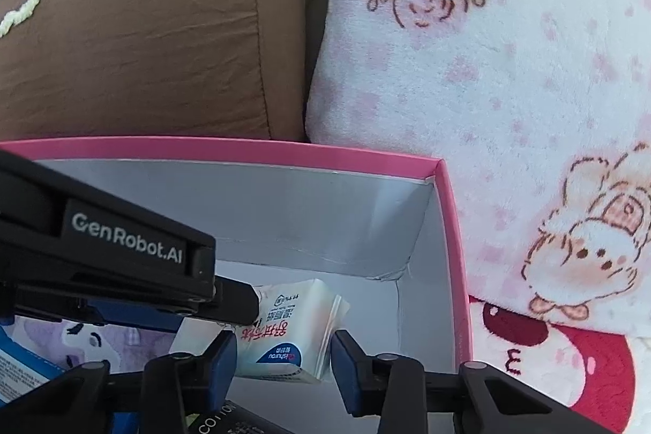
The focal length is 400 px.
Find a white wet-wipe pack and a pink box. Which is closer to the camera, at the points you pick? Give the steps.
White wet-wipe pack: at (286, 342), depth ≈ 12.3 cm
Pink box: at (364, 221), depth ≈ 21.4 cm
Comparison: 12.3 < 21.4
Closer to the camera: white wet-wipe pack
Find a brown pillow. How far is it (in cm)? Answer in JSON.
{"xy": [167, 16], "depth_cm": 17.2}
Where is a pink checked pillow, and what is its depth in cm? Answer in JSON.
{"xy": [525, 32], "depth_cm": 13.5}
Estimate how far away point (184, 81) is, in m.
0.193
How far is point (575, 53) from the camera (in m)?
0.130
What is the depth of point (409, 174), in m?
0.183
